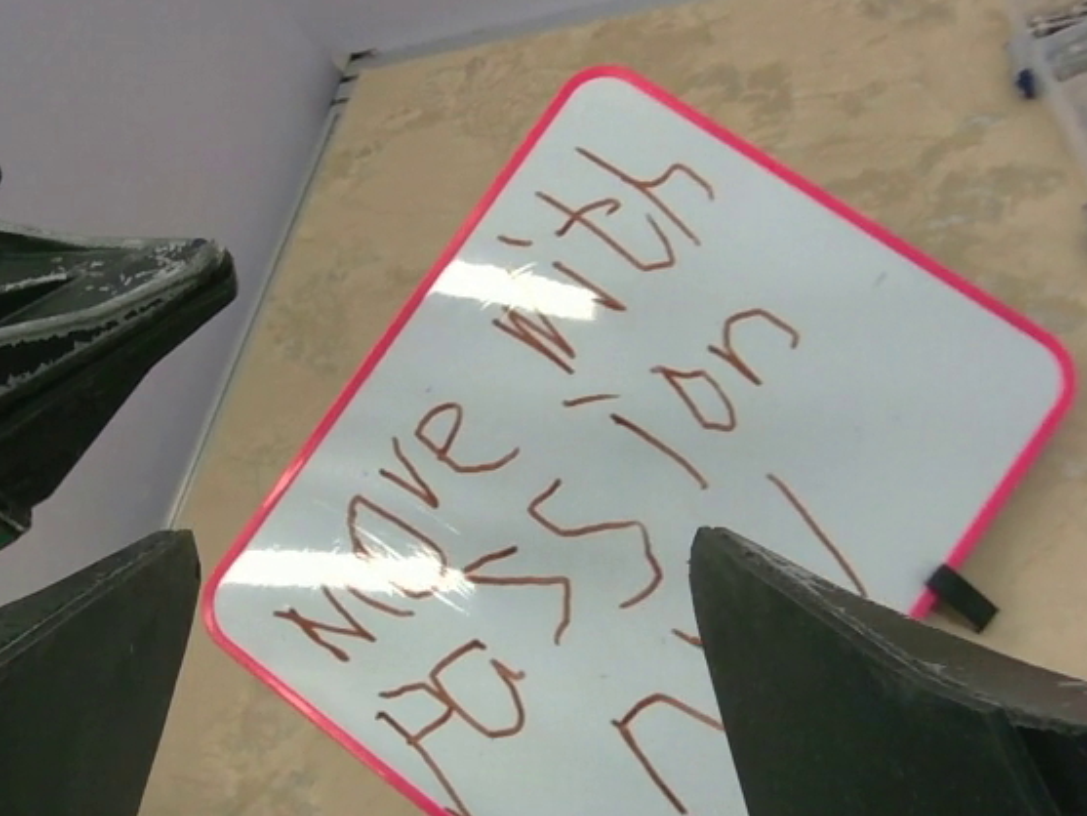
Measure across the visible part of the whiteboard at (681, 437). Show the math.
True size ≈ 34.6 cm
Endpoints: (418, 803), (845, 209)
Apparent size = √((845 − 418)² + (803 − 209)²) = 732 px
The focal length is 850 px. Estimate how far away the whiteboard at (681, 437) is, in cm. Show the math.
Distance = focal length × true size / apparent size = 850 × 34.6 / 732 = 40.2 cm
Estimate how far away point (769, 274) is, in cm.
40.2
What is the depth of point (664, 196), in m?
0.41
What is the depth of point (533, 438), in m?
0.41
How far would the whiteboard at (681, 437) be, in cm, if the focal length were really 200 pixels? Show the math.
Distance = focal length × true size / apparent size = 200 × 34.6 / 732 = 9.5 cm
